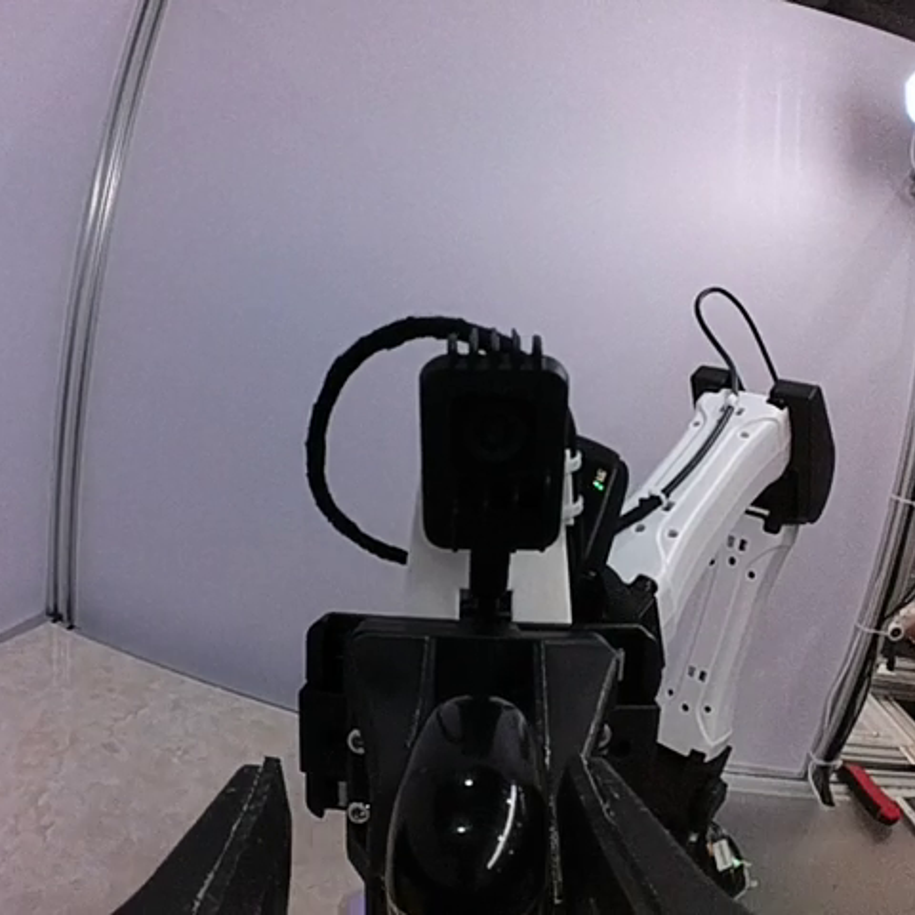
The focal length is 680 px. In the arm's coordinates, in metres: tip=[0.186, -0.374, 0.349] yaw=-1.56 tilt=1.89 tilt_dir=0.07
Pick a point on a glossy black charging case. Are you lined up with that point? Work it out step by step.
Glossy black charging case: pixel (466, 822)
Where the gripper would land, going straight down: (422, 792)
Gap right in the image: about 0.006 m
Gap up in the image: about -0.012 m
Image right, in the arm's axes = (cos(yaw), sin(yaw)) = (cos(-1.56), sin(-1.56)) = (0.011, -1.000)
Image up, in the arm's axes = (-sin(yaw), cos(yaw)) = (1.000, 0.011)
Move = gap right * image right + gap up * image up = 0.006 * (0.011, -1.000) + (-0.012) * (1.000, 0.011) = (-0.012, -0.006) m
Goal = tip + move = (0.186, -0.374) + (-0.012, -0.006) = (0.174, -0.380) m
Distance to move = sqrt((-0.012)^2 + (-0.006)^2) = 0.013 m
Lined up (within 0.02 m)? 0.013 < 0.02, so yes
